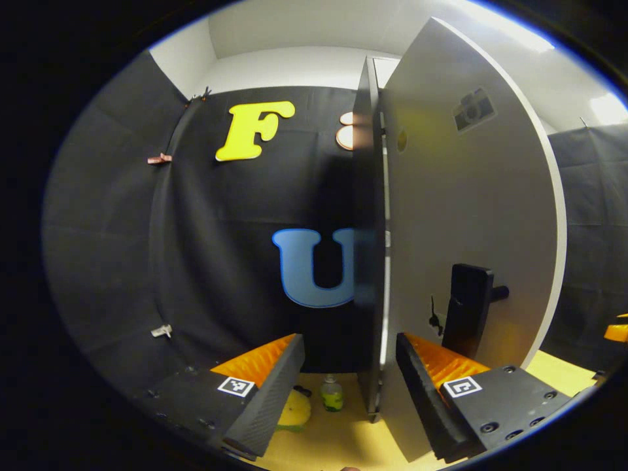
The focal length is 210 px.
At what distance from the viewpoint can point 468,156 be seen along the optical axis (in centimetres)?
12.7

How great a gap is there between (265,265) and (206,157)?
1.708 ft

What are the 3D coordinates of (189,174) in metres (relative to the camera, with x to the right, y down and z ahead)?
(-0.492, -0.258, 0.673)

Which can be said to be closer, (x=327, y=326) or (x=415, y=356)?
(x=415, y=356)

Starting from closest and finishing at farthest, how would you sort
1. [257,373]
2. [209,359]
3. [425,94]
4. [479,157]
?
[257,373] → [479,157] → [425,94] → [209,359]

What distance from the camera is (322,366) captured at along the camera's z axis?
657mm

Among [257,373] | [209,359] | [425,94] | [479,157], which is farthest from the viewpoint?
[209,359]

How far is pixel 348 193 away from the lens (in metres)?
0.674

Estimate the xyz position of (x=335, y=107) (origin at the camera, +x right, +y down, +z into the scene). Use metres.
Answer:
(0.059, -0.583, 0.692)

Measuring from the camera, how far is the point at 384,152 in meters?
0.307

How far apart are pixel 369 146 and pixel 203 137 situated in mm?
720

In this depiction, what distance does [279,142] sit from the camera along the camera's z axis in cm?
68.2

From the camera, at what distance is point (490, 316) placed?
9.9 cm

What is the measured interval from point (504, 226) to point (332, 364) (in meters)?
0.799

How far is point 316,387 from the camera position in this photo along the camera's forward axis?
0.591 m

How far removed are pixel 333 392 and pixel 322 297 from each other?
0.356 metres

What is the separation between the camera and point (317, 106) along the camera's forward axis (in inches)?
27.24

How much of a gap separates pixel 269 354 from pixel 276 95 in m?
0.968

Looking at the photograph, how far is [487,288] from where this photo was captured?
0.259ft

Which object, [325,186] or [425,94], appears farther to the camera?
[325,186]

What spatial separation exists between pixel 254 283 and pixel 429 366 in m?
0.649

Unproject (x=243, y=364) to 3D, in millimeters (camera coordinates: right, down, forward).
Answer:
(-44, 81, 92)
